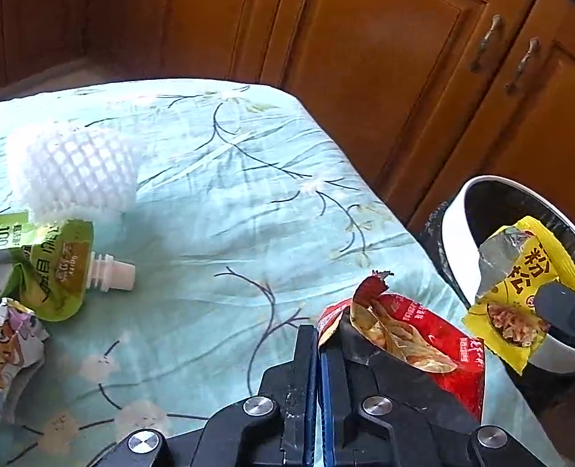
Q1. Estimate the distance from the camera to the spot at (173,224).
A1. Roughly 226 mm from the viewpoint.

Q2. Please report the distance between the lens and the red snack wrapper.
A2. Close to 124 mm.

Q3. what is distance of the spot at (156,177) to the camera
A3. I'd estimate 251 mm.

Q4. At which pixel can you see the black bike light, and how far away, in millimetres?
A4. No black bike light in view, so I can't say.

